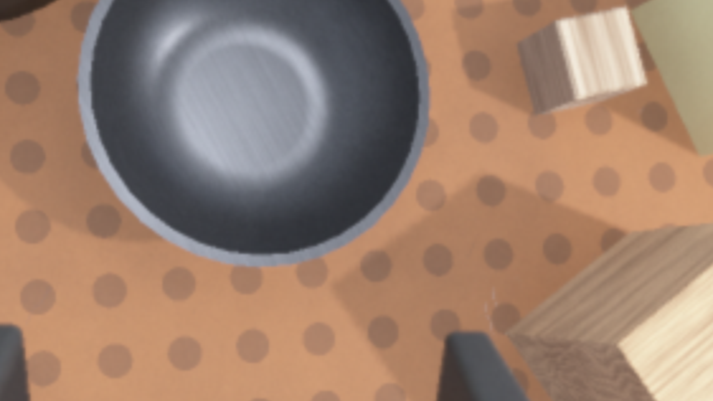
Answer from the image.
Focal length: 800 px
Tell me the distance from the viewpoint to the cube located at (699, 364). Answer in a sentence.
From the lens, the cube located at (699, 364) is about 20.7 cm away.
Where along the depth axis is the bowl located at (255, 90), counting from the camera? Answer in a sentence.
Along the camera's viewing axis, the bowl located at (255, 90) is 23.1 cm out.
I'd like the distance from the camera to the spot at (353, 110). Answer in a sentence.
The camera's distance to the spot at (353, 110) comes out to 23.5 cm.
